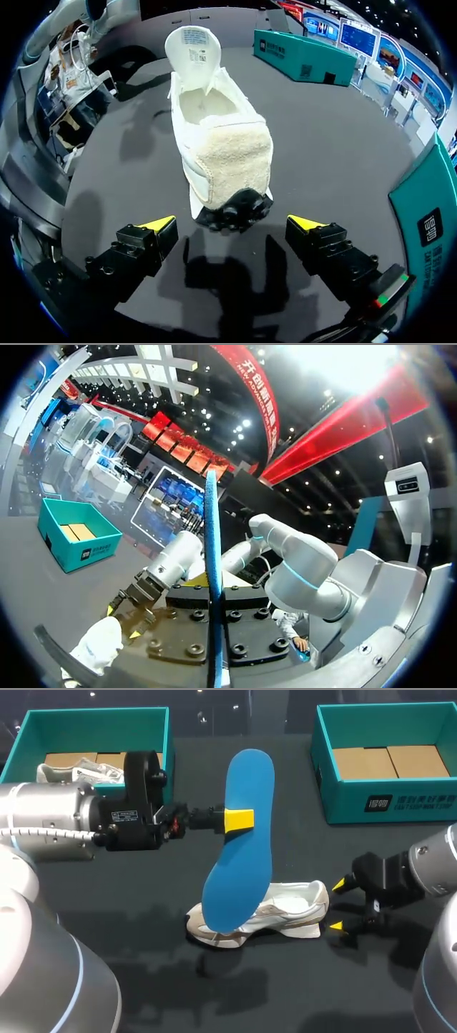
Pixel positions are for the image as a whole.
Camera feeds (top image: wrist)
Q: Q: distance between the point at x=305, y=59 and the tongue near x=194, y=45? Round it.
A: 37 centimeters
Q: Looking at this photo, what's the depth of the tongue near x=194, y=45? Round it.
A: 13 centimeters
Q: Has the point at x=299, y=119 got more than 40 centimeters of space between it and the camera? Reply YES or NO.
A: NO
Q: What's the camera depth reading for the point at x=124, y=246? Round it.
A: 6 centimeters
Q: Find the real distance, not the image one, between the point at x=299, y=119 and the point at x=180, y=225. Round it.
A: 27 centimeters
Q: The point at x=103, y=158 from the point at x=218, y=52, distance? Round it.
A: 28 centimeters
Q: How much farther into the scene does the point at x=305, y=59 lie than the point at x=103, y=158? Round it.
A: 10 centimeters
